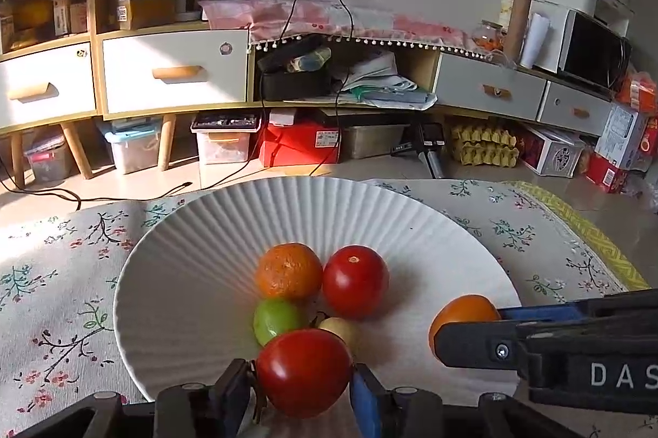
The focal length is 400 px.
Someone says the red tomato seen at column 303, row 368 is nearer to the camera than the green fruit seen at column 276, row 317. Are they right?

yes

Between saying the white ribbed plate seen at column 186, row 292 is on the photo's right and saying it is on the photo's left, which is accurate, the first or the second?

the second

